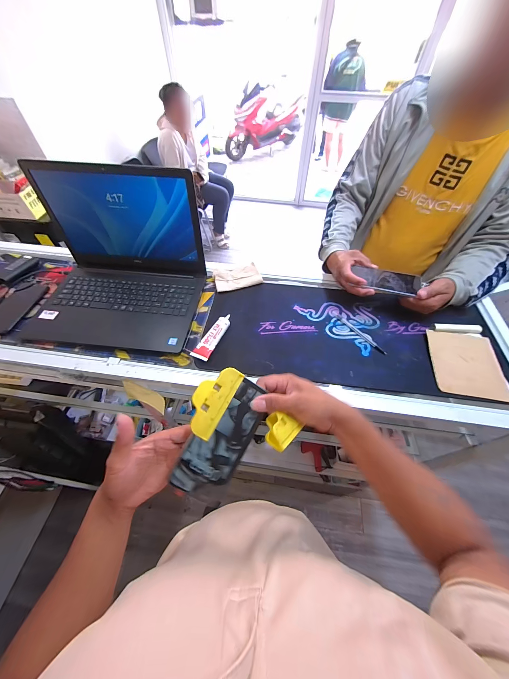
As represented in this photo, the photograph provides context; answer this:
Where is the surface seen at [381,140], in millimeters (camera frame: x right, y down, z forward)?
(354, -552, 674)

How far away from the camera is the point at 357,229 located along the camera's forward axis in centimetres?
82.1

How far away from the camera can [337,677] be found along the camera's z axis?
0.157m

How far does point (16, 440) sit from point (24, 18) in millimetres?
1790

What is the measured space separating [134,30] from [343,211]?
81.76 inches

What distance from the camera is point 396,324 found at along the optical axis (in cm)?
59.6

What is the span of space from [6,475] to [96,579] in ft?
2.241

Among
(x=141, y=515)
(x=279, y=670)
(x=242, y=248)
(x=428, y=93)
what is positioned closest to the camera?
(x=279, y=670)

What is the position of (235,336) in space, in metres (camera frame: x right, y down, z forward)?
(-0.046, -0.007, 0.572)

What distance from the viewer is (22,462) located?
1099 mm

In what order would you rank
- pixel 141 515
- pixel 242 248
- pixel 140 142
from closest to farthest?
pixel 141 515, pixel 140 142, pixel 242 248

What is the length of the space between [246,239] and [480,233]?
212.7 centimetres

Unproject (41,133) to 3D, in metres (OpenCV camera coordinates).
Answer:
(-1.098, -1.060, 1.248)

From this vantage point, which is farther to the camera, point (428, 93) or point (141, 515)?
point (141, 515)

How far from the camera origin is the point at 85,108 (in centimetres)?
141.7

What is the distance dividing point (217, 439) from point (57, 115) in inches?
75.62

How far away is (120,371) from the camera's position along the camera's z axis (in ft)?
1.681

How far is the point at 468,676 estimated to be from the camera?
155 mm

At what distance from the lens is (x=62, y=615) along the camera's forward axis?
10.81 inches

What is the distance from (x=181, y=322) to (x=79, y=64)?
1.781m

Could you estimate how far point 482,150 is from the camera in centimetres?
58.8

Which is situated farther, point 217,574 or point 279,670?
point 217,574

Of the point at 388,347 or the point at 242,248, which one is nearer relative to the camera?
the point at 388,347
